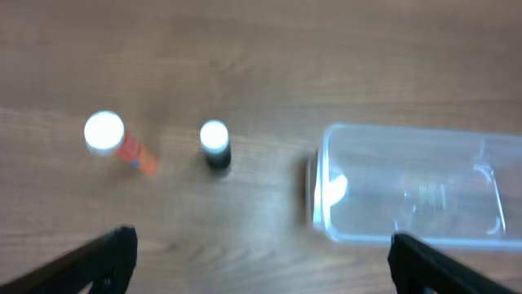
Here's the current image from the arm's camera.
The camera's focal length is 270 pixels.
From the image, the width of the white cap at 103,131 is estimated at four centimetres.
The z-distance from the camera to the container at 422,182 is forty centimetres.
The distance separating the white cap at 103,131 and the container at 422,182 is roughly forty-three centimetres.
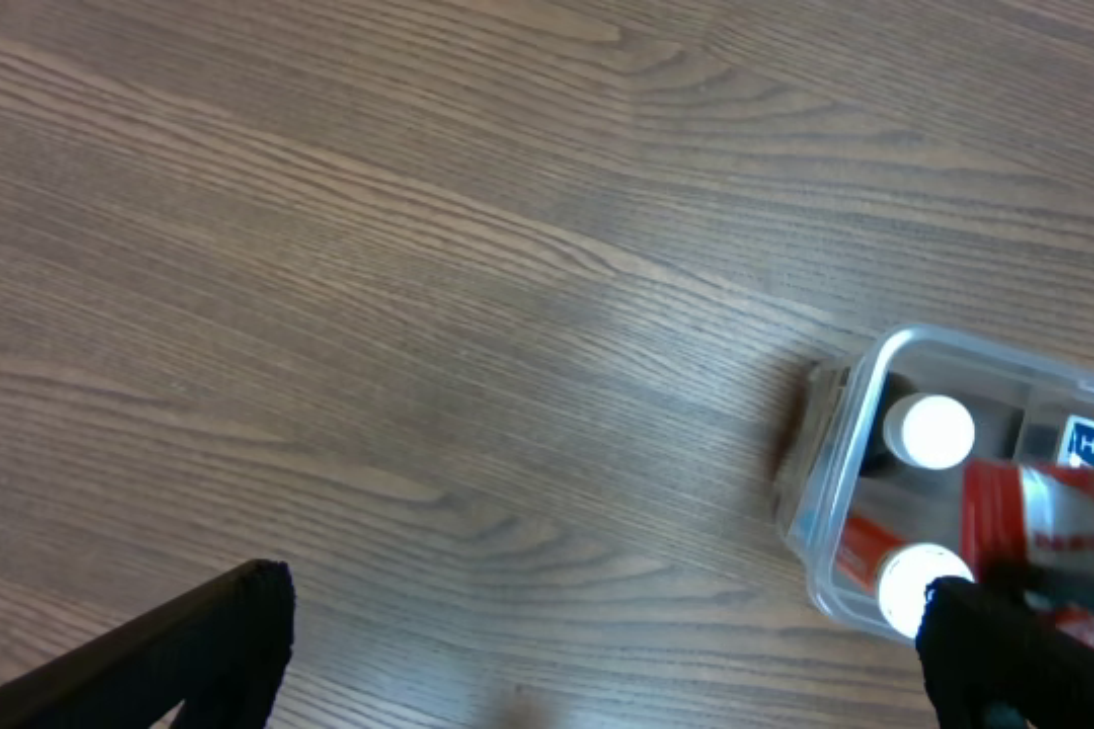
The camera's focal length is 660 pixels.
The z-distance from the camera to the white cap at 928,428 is twenty-six centimetres.
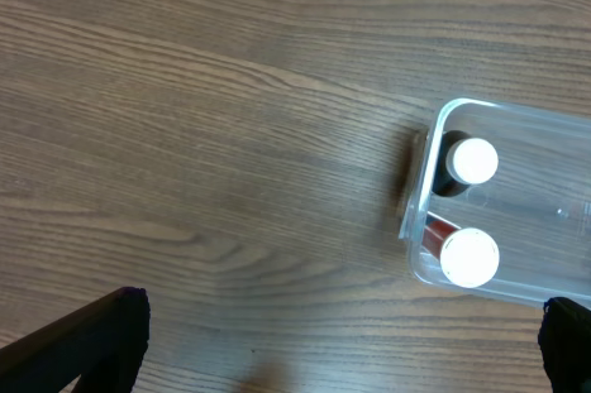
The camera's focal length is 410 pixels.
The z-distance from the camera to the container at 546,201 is thirty-eight centimetres.
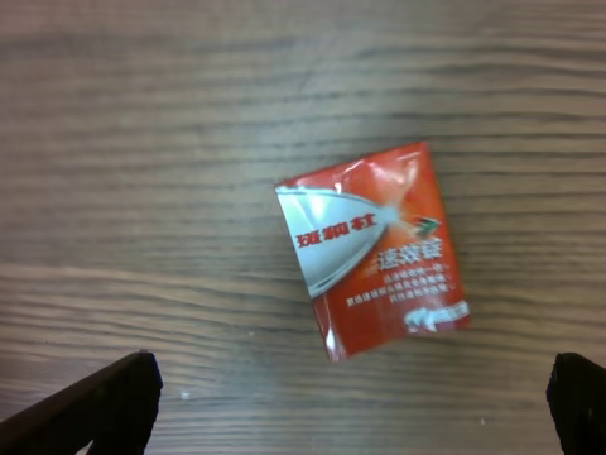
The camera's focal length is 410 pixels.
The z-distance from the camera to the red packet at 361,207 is eighteen centimetres.
